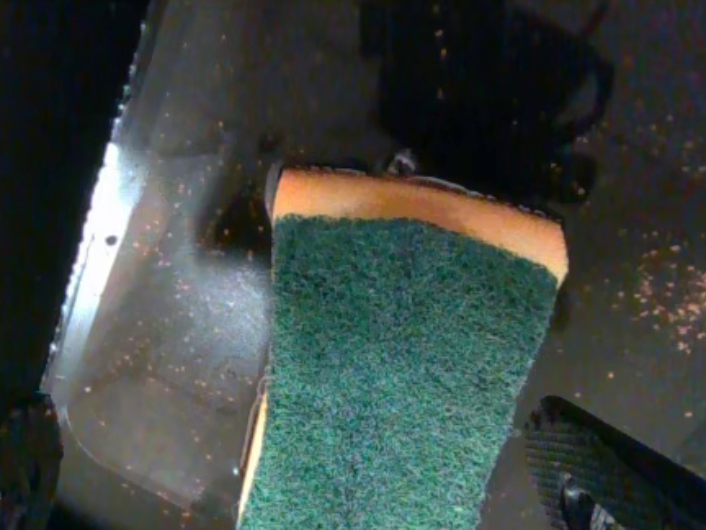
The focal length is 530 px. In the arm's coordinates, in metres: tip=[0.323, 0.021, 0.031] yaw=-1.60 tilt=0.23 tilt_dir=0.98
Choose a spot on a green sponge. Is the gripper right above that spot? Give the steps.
Green sponge: pixel (414, 308)
Going straight down, the gripper lands at: (295, 397)
Error right in the picture ≈ 0.020 m
Error up in the picture ≈ 0.021 m
Picture right, in the arm's axes = (cos(yaw), sin(yaw)) = (cos(-1.60), sin(-1.60)) = (-0.029, -1.000)
Picture up, in the arm's axes = (-sin(yaw), cos(yaw)) = (1.000, -0.029)
Move = error right · picture right + error up · picture up = 0.020 · (-0.029, -1.000) + 0.021 · (1.000, -0.029) = (0.020, -0.021) m
New position = tip + move = (0.323, 0.021) + (0.020, -0.021) = (0.343, 0.000) m
Length of the move = √(0.020² + (-0.021)²) = 0.029 m
Lined up (within 0.02 m)? 0.029 ≥ 0.02, so no
